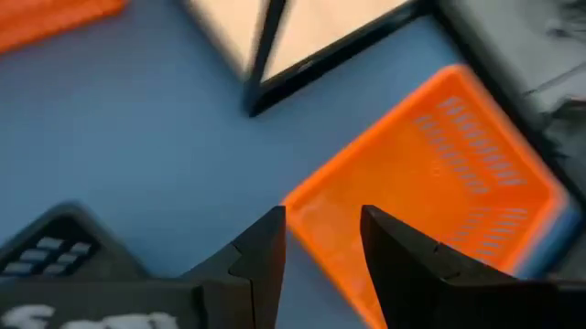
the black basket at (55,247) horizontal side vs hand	Left
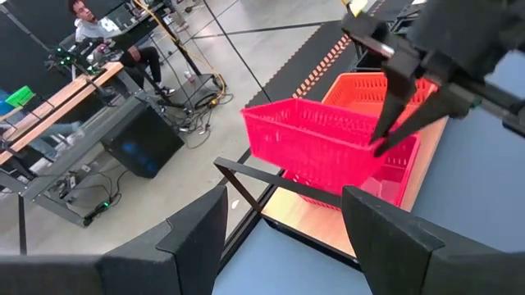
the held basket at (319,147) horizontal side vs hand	Right
